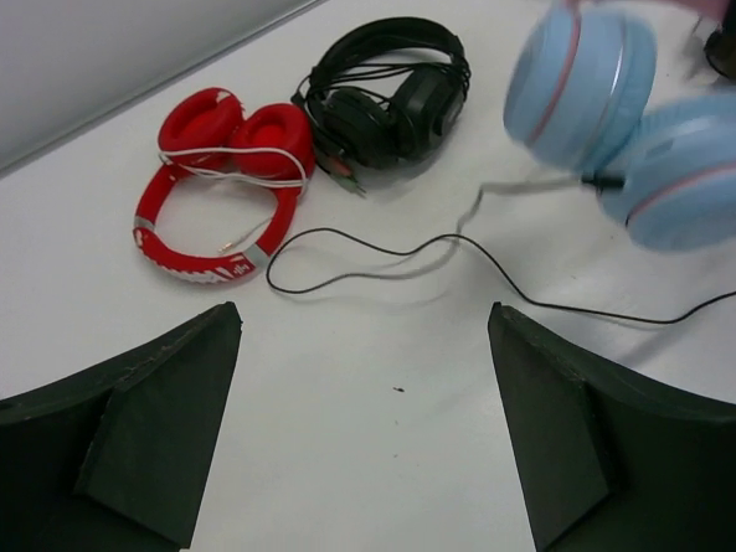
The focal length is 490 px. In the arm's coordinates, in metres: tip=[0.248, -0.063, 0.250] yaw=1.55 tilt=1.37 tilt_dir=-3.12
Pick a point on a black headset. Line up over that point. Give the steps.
Black headset: pixel (370, 129)
Spot straight below the gripper: (439, 434)
Error right in the picture ~ -0.039 m
Error up in the picture ~ 0.242 m
Picture right, in the arm's axes = (cos(yaw), sin(yaw)) = (cos(1.55), sin(1.55)) = (0.021, 1.000)
Picture up, in the arm's axes = (-sin(yaw), cos(yaw)) = (-1.000, 0.021)
Move = error right * picture right + error up * picture up = -0.039 * (0.021, 1.000) + 0.242 * (-1.000, 0.021) = (-0.243, -0.034) m
Goal = tip + move = (0.248, -0.063) + (-0.243, -0.034) = (0.005, -0.097) m
Length of the move = sqrt((-0.243)**2 + (-0.034)**2) = 0.245 m
Lined up before the move (within 0.02 m)? 0.245 >= 0.02, so no
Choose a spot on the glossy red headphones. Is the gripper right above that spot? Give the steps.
Glossy red headphones: pixel (268, 145)
Spot straight below the gripper: (439, 434)
Error right in the picture ~ -0.140 m
Error up in the picture ~ 0.252 m
Picture right, in the arm's axes = (cos(yaw), sin(yaw)) = (cos(1.55), sin(1.55)) = (0.021, 1.000)
Picture up, in the arm's axes = (-sin(yaw), cos(yaw)) = (-1.000, 0.021)
Move = error right * picture right + error up * picture up = -0.140 * (0.021, 1.000) + 0.252 * (-1.000, 0.021) = (-0.255, -0.135) m
Goal = tip + move = (0.248, -0.063) + (-0.255, -0.135) = (-0.007, -0.198) m
Length of the move = sqrt((-0.255)**2 + (-0.135)**2) = 0.289 m
Lined up (within 0.02 m)? 0.289 >= 0.02, so no
